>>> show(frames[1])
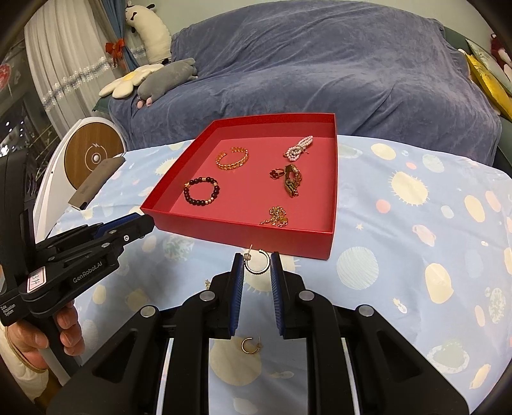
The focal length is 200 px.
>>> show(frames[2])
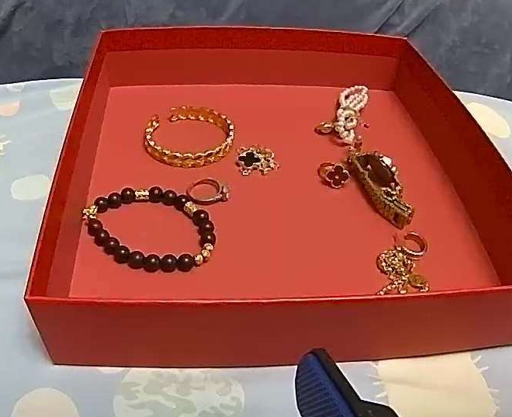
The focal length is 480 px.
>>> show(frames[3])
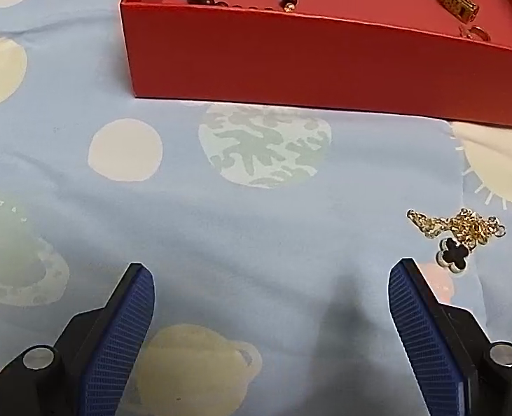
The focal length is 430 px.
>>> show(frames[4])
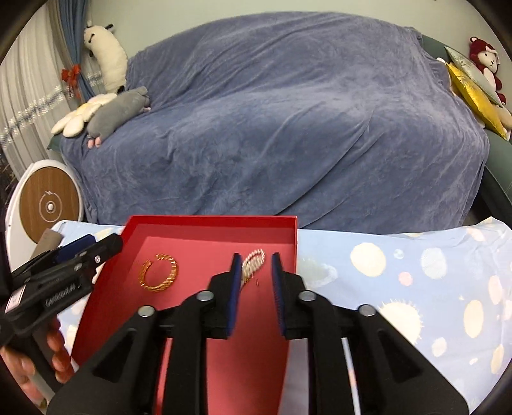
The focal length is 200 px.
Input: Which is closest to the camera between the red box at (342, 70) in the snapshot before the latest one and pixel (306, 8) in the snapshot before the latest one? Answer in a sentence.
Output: It's the red box at (342, 70) in the snapshot before the latest one.
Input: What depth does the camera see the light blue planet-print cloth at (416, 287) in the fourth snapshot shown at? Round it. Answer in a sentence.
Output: It's roughly 16 centimetres from the lens.
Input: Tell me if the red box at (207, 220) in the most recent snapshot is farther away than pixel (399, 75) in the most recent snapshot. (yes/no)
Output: no
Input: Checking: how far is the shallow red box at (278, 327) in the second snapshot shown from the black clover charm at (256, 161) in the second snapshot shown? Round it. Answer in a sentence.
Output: That's roughly 14 centimetres.
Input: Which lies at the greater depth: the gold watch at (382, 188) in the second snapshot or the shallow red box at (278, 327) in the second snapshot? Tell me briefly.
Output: Looks like the gold watch.
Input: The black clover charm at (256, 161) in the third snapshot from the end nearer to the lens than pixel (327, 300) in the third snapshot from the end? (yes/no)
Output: no
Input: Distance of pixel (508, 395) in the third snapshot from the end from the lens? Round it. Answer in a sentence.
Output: Pixel (508, 395) in the third snapshot from the end sits about 20 centimetres away.
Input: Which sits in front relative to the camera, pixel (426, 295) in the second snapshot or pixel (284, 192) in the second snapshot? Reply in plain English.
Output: Pixel (426, 295) in the second snapshot, by the look of it.
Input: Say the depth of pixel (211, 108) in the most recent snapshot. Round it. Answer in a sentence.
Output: It's about 70 centimetres away.
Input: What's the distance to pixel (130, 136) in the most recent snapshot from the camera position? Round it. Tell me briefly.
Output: Around 71 centimetres.
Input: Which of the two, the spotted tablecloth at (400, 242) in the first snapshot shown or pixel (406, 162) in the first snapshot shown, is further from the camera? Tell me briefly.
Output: Probably pixel (406, 162) in the first snapshot shown.
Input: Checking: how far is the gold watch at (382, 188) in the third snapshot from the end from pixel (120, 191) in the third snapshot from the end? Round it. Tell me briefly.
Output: Straight line: 16 centimetres.
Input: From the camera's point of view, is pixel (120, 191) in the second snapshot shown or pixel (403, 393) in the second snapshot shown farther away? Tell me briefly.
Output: Pixel (120, 191) in the second snapshot shown, I'd say.
